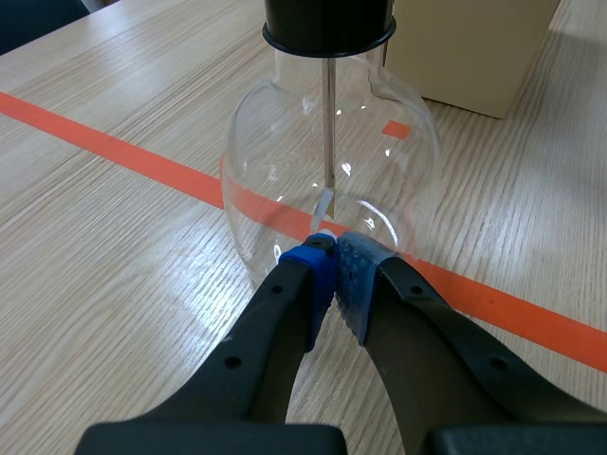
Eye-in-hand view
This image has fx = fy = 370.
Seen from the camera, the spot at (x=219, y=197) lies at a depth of 23.0 cm.
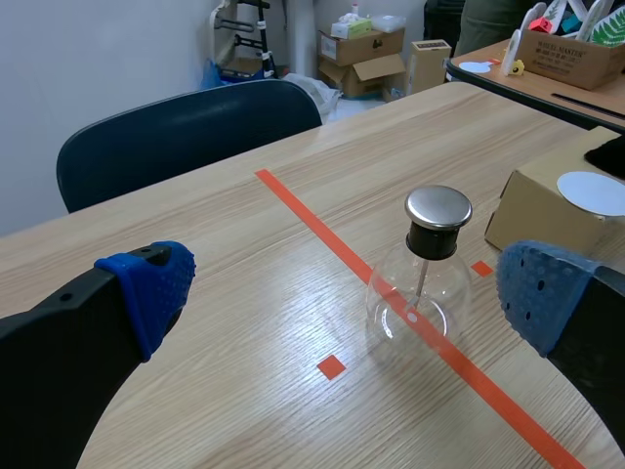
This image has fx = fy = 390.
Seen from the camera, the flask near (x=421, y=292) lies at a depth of 32.3 cm.
